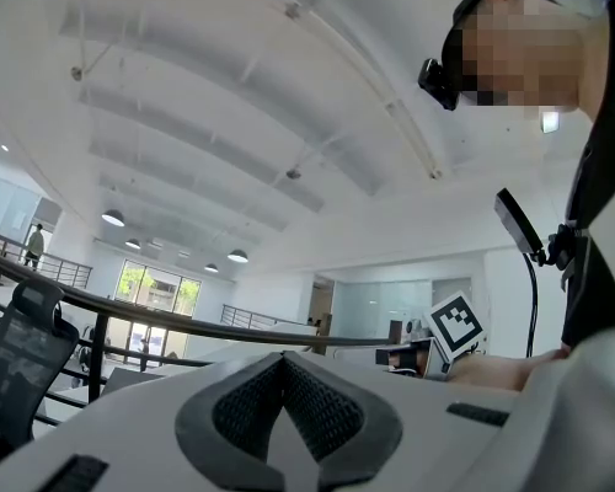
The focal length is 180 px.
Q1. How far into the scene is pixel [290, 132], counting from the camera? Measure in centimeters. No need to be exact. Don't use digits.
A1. two hundred seventy-five centimetres

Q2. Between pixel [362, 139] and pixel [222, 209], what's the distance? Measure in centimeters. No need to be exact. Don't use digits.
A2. four hundred nine centimetres

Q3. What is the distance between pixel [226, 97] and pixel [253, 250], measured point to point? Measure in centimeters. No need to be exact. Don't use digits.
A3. four hundred seventy-eight centimetres

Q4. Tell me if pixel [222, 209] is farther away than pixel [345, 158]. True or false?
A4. true

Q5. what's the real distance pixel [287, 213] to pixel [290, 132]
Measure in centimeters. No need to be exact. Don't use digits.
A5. two hundred forty-seven centimetres

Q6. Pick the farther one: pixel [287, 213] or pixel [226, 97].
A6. pixel [287, 213]

